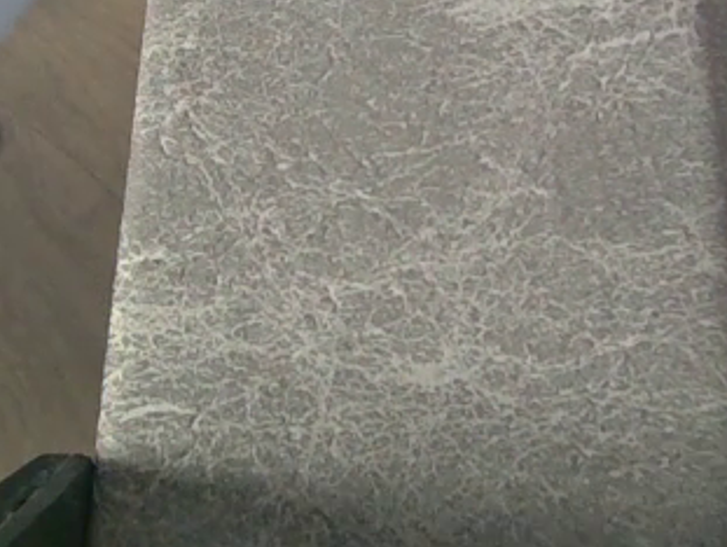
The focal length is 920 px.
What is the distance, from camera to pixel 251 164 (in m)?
0.097

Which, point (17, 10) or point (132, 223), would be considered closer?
point (132, 223)

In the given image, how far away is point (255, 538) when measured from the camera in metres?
0.088

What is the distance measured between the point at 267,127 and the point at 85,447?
0.256m

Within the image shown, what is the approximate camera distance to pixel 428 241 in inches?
3.58

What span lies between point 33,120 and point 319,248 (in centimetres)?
43.2

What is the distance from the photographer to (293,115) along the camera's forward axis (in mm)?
98

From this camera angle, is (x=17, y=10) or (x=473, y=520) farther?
(x=17, y=10)

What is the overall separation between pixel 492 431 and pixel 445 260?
17mm

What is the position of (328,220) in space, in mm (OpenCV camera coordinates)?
(-4, -6, 94)

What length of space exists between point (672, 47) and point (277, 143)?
0.042 metres

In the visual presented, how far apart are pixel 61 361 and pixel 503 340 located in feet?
1.001

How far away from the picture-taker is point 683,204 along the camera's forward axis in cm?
8.6

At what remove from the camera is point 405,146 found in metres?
0.094

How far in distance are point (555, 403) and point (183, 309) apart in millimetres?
38

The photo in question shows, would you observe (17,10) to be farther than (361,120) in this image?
Yes

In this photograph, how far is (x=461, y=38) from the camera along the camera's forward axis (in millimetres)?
95

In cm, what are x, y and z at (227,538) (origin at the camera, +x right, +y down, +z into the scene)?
(-1.3, 2.5, 8.9)

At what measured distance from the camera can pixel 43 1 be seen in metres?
0.560

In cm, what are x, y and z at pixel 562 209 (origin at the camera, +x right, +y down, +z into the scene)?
(2.0, -0.6, 8.9)

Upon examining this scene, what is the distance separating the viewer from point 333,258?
9.3 cm
